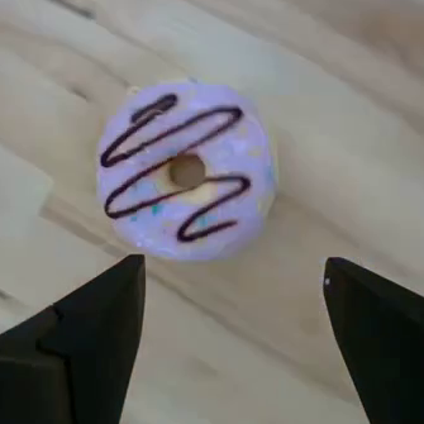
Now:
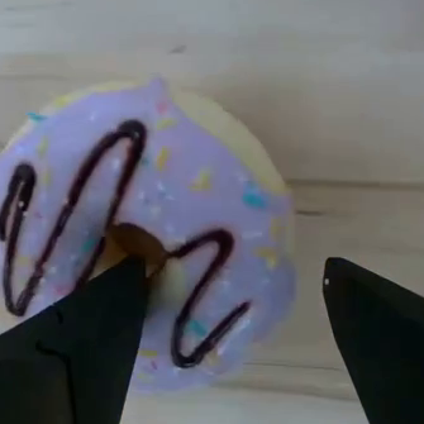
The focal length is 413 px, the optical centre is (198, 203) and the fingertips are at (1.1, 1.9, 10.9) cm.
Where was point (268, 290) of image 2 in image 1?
[250, 220]
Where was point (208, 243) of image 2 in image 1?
[236, 181]
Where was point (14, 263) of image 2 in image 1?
[119, 145]
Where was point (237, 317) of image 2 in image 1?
[227, 226]
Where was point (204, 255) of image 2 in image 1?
[231, 185]
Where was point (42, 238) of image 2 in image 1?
[144, 139]
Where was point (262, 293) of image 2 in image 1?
[246, 220]
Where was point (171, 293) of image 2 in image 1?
[200, 196]
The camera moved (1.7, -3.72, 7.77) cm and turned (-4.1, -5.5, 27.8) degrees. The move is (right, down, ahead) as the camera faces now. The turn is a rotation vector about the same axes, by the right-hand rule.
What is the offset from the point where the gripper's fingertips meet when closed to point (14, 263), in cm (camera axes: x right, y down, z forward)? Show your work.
Match in image 1: (119, 145)
Lens distortion: small
With the camera's turn undone = (119, 145) rotated by (4.1, 5.5, -27.8) degrees = (133, 151)
Disparity in x = 133 - 14 = 119 px
Pixels from centre = 133 - 198 = -65 px
Depth = (focal length · move right - pixels from centre · move ahead) / disparity = (413 · 1.7 - (-65) · 7.77) / 119 = (702.1 - (-505.05)) / 119 = 1207.15 / 119 = 10.1 cm
Right of the camera = (x - centre x) · depth / focal length = (14 - 198) · 10.1 / 413 = -4.5 cm
Down from the camera = (y - centre y) · depth / focal length = (263 - 203) · 10.1 / 413 = 1.5 cm
From the fingertips = (right, down, depth) - fingertips = (-4.5, 1.5, 10.1) - (1.1, 1.9, 10.9) = (-5.6, -0.4, -0.8) cm
Between the fingers? no
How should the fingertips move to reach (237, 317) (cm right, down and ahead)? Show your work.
Match in image 1: (227, 226)
Lens distortion: small
With the camera's turn undone = (227, 226) rotated by (4.1, 5.5, -27.8) degrees = (266, 172)
Disparity in y = 172 - 317 = -145 px
Pixels from centre = 172 - 203 = -31 px
Depth = (focal length · move down - pixels from centre · move ahead) / disparity = (413 · (-3.72) - (-31) · 7.77) / (-145) = (-1536.36 - (-240.87)) / (-145) = -1295.49 / (-145) = 8.9 cm
Right of the camera = (x - centre x) · depth / focal length = (237 - 198) · 8.9 / 413 = 0.8 cm
Down from the camera = (y - centre y) · depth / focal length = (317 - 203) · 8.9 / 413 = 2.5 cm
From the fingertips = (right, down, depth) - fingertips = (0.8, 2.5, 8.9) - (1.1, 1.9, 10.9) = (-0.3, 0.6, -2.0) cm
Between the fingers? yes
